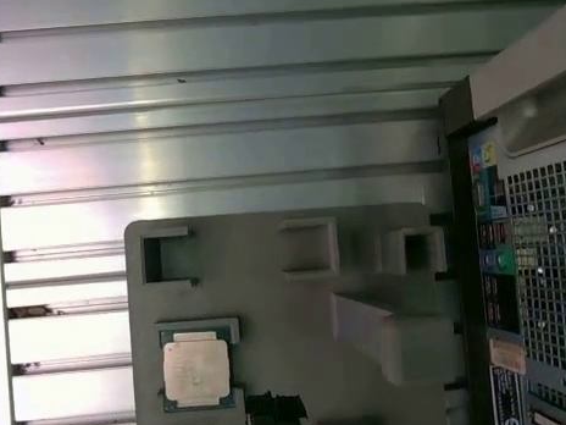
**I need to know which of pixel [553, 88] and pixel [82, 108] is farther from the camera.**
Pixel [82, 108]

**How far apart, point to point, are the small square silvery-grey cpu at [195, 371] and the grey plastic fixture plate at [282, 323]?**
6.8cm

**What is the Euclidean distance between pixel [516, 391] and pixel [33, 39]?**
42.3cm

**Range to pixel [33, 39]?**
33.9cm

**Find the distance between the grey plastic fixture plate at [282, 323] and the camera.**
33.7cm

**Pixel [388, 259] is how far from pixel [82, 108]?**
24.1cm

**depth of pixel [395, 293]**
34.9cm

